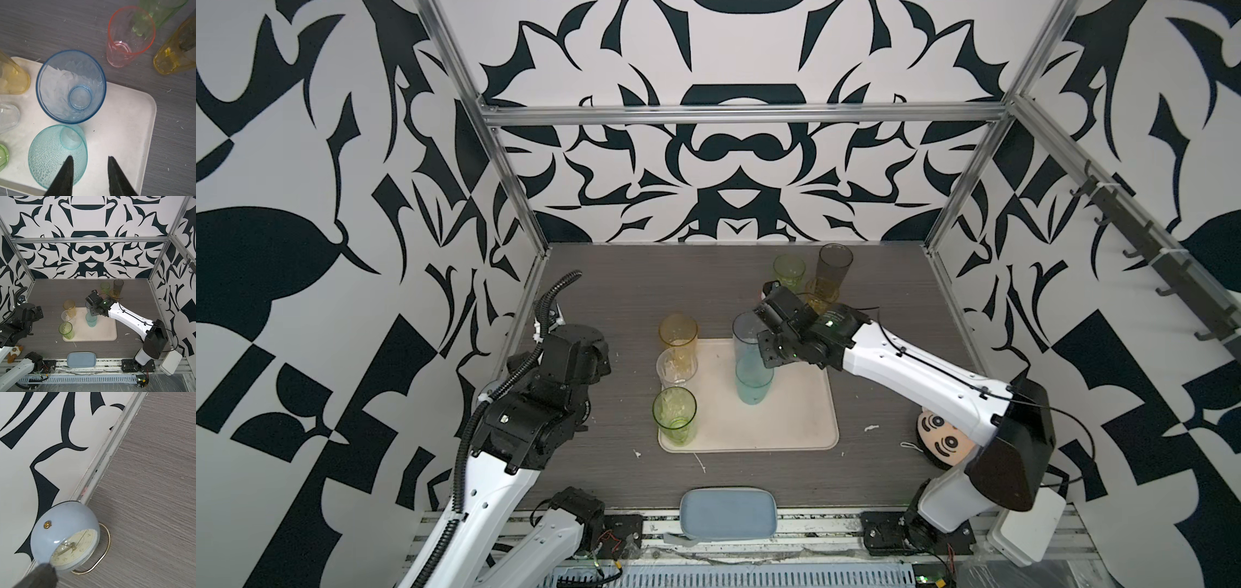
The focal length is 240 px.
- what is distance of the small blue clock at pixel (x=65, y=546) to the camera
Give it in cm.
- The range from the camera to the small blue clock at pixel (x=65, y=546) is 34.3 cm.
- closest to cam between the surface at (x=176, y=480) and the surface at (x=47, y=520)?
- Of the surface at (x=176, y=480) and the surface at (x=47, y=520), nearest the camera position is the surface at (x=47, y=520).
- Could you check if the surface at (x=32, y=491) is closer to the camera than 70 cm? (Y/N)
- Y
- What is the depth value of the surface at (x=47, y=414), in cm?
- The distance from the camera to the surface at (x=47, y=414) is 39.6 cm.
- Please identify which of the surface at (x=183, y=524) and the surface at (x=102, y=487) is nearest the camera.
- Depth-wise, of the surface at (x=183, y=524) and the surface at (x=102, y=487), the nearer is the surface at (x=183, y=524).
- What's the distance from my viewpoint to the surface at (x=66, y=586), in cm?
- From the lens, the surface at (x=66, y=586) is about 39.7 cm away.
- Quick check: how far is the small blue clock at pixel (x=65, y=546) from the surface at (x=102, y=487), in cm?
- The 3D distance between the small blue clock at pixel (x=65, y=546) and the surface at (x=102, y=487) comes to 12.9 cm.
